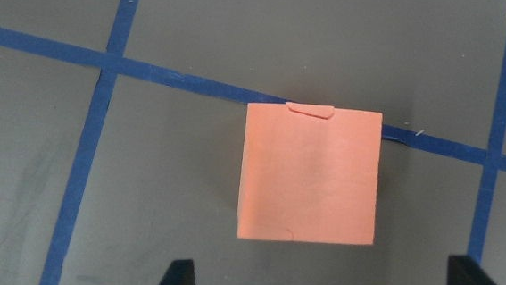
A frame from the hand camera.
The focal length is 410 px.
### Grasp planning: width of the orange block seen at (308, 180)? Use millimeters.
Approximately 61 mm.

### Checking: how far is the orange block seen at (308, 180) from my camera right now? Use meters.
Maybe 0.185 m.

